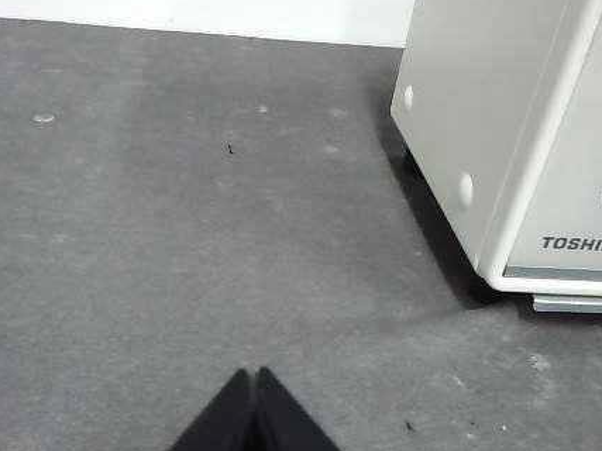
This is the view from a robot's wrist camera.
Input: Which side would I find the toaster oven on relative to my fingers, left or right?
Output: right
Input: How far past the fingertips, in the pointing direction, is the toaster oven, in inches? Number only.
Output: 6.3
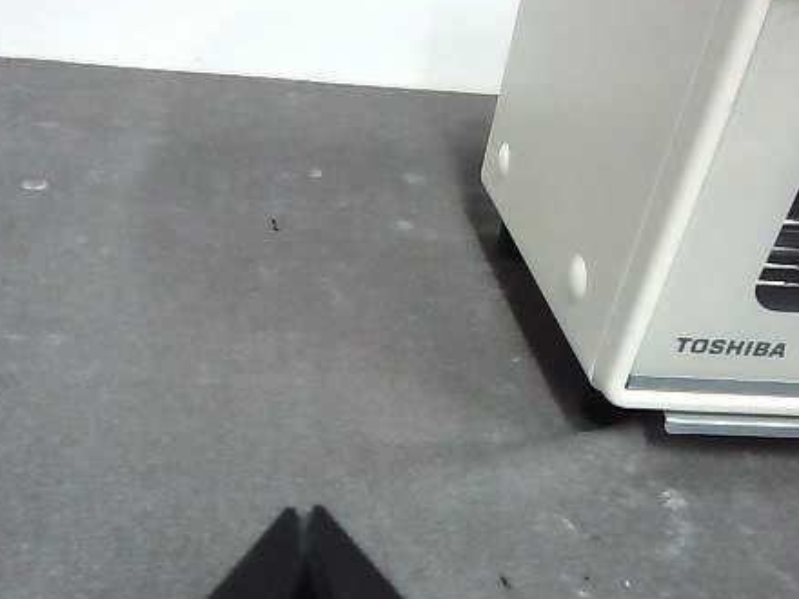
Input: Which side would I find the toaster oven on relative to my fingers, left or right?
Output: right
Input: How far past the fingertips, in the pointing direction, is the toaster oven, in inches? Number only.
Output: 6.3
